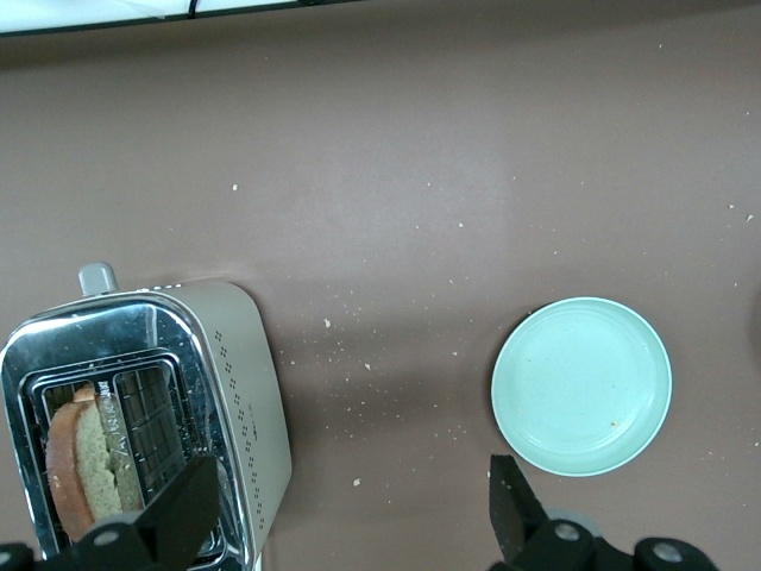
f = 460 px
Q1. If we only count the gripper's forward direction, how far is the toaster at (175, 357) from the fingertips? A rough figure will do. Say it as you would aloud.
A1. one hundred sixty-four millimetres

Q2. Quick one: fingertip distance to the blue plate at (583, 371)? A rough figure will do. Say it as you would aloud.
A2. four hundred twenty-two millimetres

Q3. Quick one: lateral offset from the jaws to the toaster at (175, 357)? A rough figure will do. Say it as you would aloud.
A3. one hundred thirty-nine millimetres left

